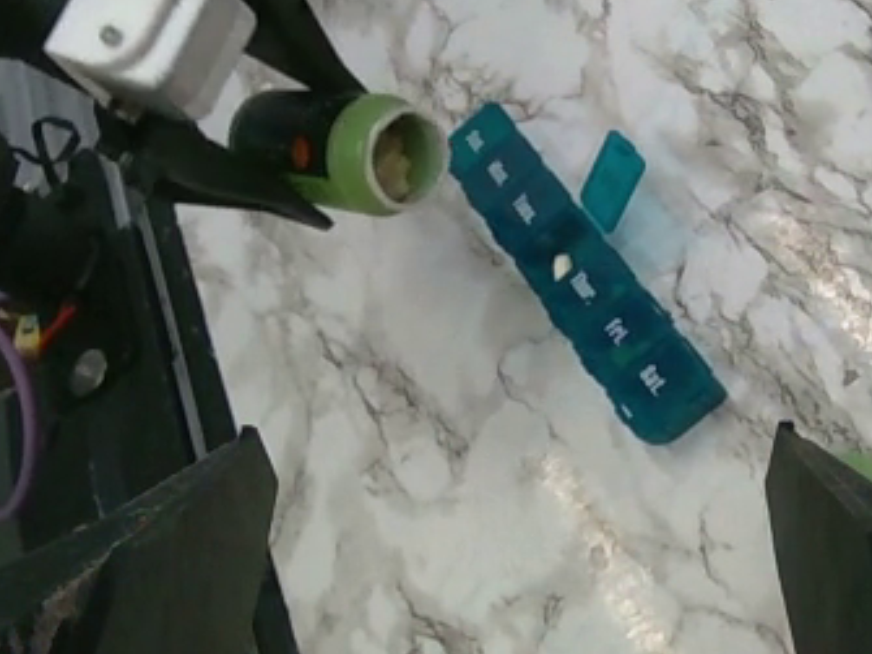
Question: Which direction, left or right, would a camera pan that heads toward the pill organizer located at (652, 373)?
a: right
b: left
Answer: a

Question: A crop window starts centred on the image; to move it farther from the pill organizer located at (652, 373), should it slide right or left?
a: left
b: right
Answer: a

